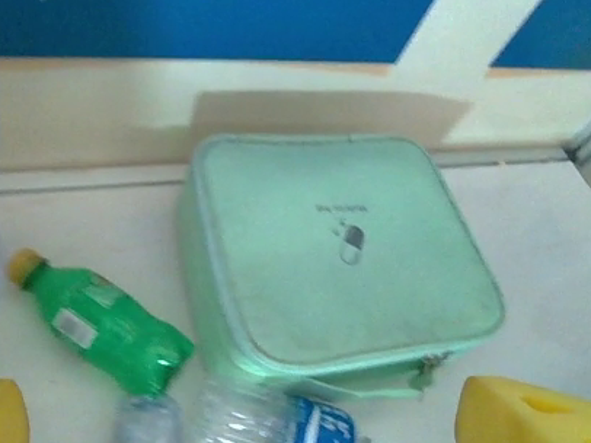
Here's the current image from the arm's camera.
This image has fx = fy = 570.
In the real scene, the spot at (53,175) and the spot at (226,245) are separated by 217 millimetres, point to point.
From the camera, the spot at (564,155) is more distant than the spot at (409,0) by 326 millimetres.
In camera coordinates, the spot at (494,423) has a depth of 86 millimetres.
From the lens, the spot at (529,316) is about 647 millimetres away.
